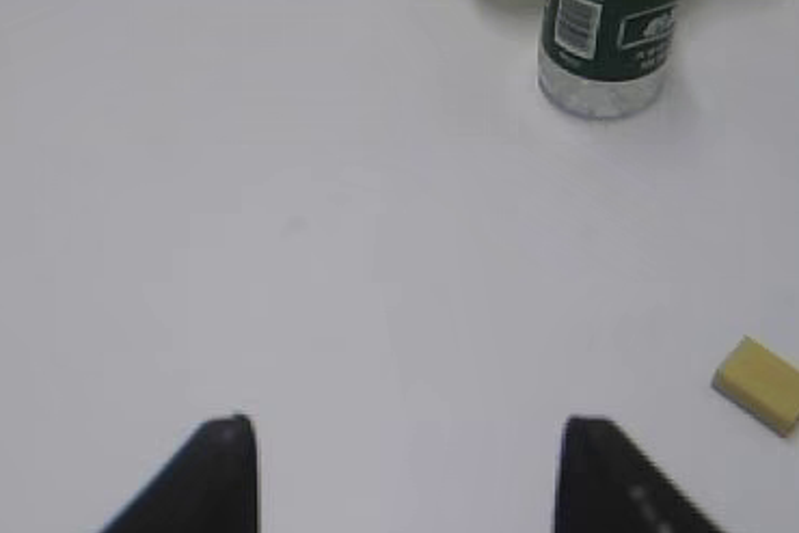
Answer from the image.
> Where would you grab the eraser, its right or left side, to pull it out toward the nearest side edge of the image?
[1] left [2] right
2
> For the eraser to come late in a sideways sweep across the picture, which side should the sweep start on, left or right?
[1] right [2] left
2
